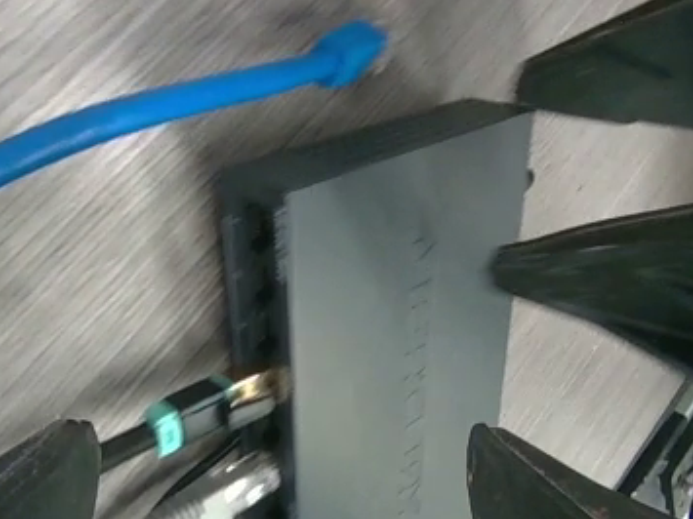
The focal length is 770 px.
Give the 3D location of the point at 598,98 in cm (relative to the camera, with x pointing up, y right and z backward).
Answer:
(4.7, 7.3, -23.5)

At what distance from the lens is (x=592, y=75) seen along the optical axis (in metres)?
0.229

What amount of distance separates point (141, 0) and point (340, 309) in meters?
0.086

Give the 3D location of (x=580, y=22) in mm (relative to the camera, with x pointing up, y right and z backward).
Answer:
(87, 86, -298)

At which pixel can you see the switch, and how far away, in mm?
(403, 356), 222 mm

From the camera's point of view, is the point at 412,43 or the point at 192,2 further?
the point at 412,43

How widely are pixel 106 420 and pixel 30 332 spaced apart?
34 millimetres

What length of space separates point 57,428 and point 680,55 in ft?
0.612

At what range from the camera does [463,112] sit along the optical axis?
236mm

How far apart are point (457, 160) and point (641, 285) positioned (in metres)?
0.059

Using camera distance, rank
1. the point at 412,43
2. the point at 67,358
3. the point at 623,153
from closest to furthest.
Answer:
the point at 67,358
the point at 412,43
the point at 623,153

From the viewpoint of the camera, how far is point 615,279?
18.4cm

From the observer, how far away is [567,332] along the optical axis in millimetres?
365

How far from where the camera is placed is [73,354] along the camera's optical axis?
177 mm

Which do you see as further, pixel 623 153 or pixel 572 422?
pixel 572 422

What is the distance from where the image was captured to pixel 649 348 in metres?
0.198

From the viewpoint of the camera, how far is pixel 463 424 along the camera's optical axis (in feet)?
0.849

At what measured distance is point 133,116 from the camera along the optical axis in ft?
0.439
